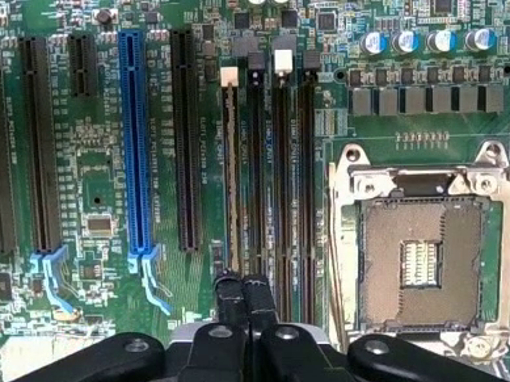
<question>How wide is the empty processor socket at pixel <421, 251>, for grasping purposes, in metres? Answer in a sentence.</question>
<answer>The true width of the empty processor socket at pixel <421, 251> is 0.047 metres.</answer>
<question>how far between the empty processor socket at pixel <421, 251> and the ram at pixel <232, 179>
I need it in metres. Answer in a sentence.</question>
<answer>The Euclidean distance from the empty processor socket at pixel <421, 251> to the ram at pixel <232, 179> measures 0.084 metres.</answer>
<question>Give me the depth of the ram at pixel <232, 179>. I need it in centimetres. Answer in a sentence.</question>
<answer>The ram at pixel <232, 179> is at a depth of 21.3 centimetres.</answer>
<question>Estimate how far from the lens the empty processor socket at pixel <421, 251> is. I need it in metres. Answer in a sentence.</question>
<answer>In camera coordinates, the empty processor socket at pixel <421, 251> has a depth of 0.213 metres.</answer>
